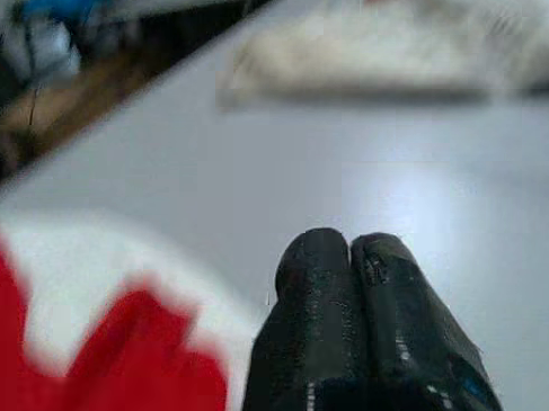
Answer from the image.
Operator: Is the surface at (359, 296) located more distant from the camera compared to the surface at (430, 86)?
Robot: no
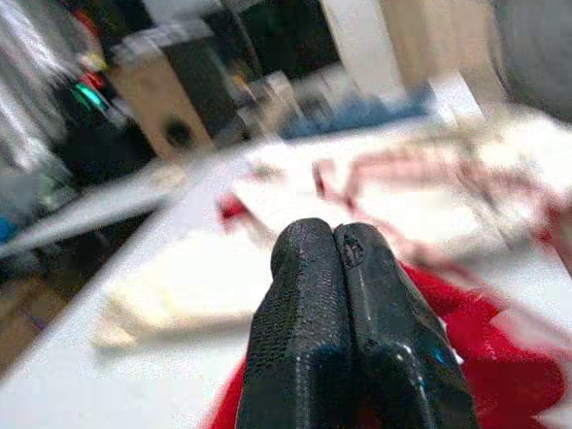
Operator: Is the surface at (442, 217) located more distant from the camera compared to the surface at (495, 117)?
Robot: no
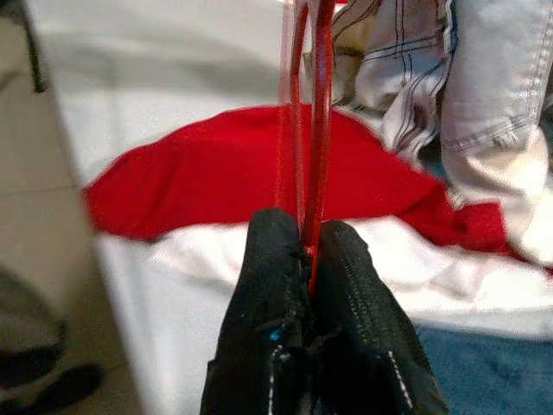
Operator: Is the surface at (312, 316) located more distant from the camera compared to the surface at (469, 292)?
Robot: no
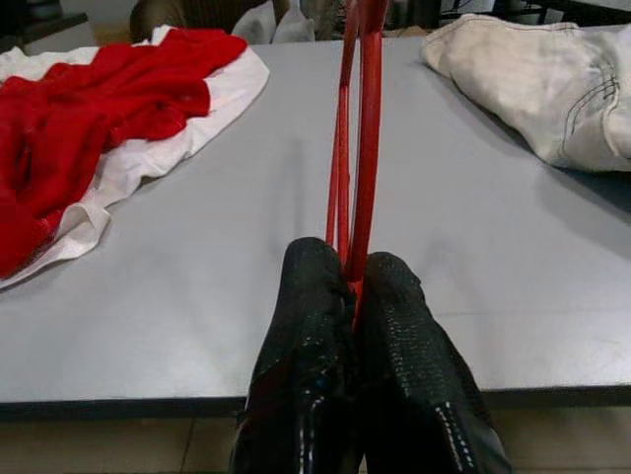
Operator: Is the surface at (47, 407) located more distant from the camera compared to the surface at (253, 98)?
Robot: no
